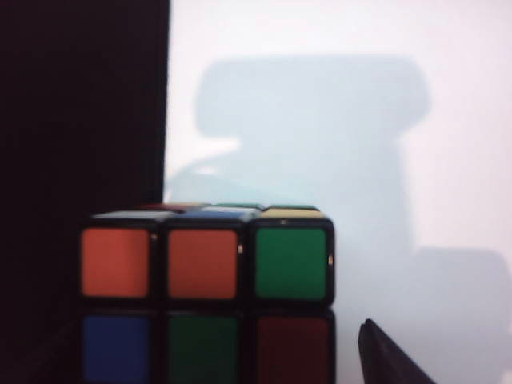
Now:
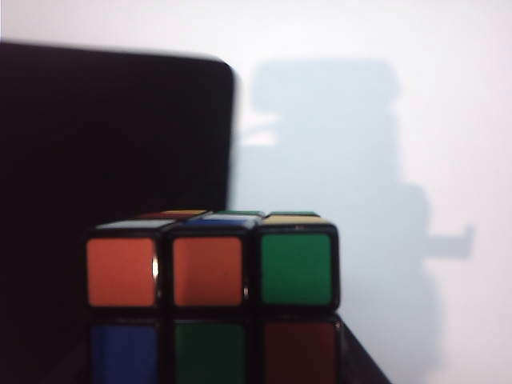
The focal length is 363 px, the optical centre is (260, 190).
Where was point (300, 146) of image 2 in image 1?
[253, 85]
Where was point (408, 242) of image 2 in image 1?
[448, 233]
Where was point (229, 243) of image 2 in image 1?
moved
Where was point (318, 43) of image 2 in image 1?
out of view
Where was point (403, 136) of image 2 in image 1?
[426, 53]
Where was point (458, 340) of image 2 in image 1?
out of view
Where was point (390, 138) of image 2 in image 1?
[405, 58]
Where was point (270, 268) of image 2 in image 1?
moved
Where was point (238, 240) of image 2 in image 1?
moved
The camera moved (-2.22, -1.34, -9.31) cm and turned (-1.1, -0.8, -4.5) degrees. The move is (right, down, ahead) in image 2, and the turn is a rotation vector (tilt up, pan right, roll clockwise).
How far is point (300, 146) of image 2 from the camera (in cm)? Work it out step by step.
Match in image 1: (253, 85)
Lens distortion: small
With the camera's turn undone = (253, 85) rotated by (1.1, 0.8, 4.5) degrees = (267, 77)
Shift in y = 77 - 146 = -69 px
Pixels from centre = 77 - 190 = -113 px
Depth = (focal length * move down - pixels from centre * move ahead) / shift = (363 * (-1.34) - (-113) * (-9.31)) / (-69) = (-486.42 - 1052.03) / (-69) = -1538.45 / (-69) = 22.3 cm
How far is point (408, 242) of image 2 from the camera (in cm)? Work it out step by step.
Match in image 1: (448, 233)
Lens distortion: small
With the camera's turn undone = (448, 233) rotated by (1.1, 0.8, 4.5) degrees = (450, 241)
Shift in x = 450 - 408 = 42 px
Pixels from centre = 450 - 260 = 190 px
Depth = (focal length * move right - pixels from centre * move ahead) / shift = (363 * (-2.22) - 190 * (-9.31)) / 42 = (-805.86 - (-1768.9)) / 42 = 963.04 / 42 = 22.9 cm
